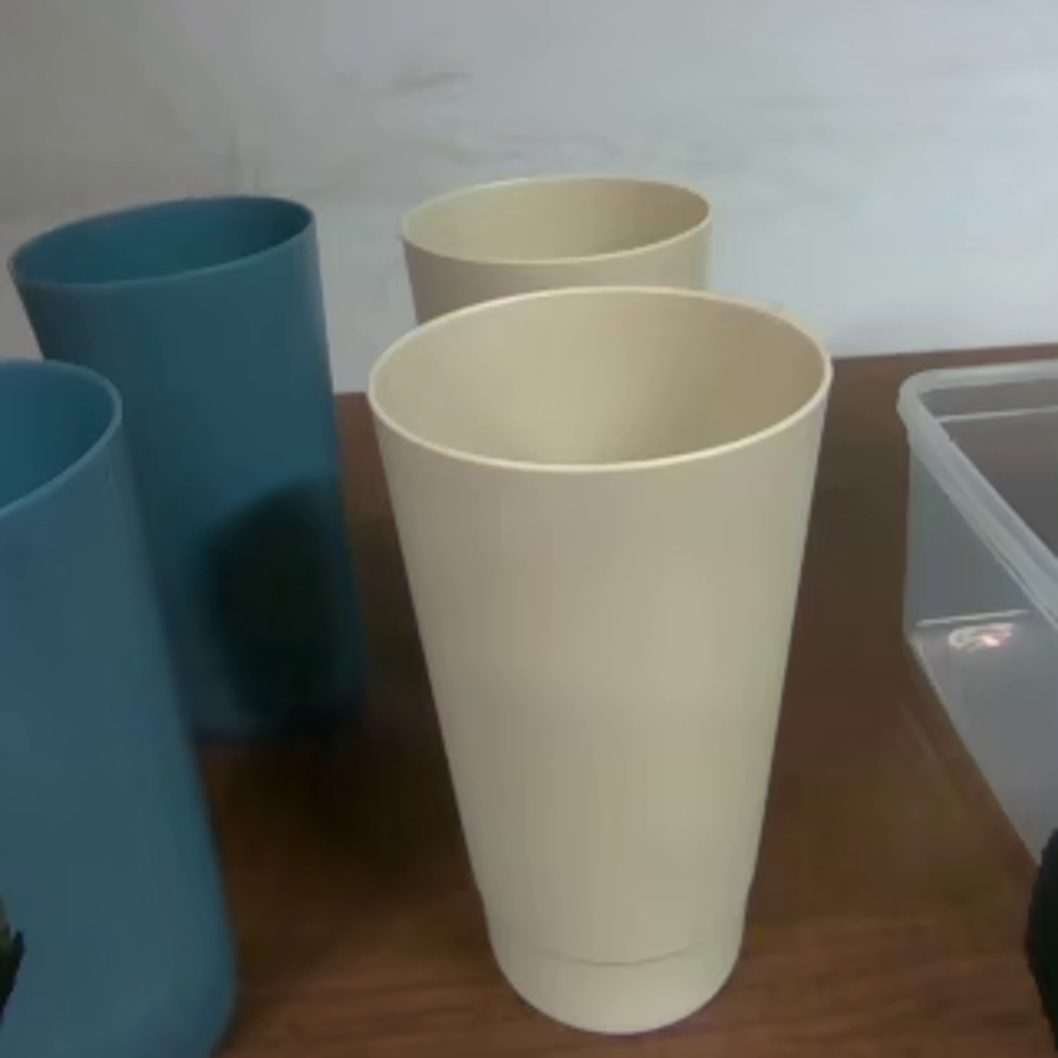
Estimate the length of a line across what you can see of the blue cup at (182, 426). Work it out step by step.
Physical size ~ 17.9 cm
Opposite edges: (158, 206), (217, 734)
Size in pixels = sqrt((217 - 158)**2 + (734 - 206)**2) = 531 px
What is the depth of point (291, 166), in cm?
56.7
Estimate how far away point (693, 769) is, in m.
0.217
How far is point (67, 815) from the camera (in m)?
0.204
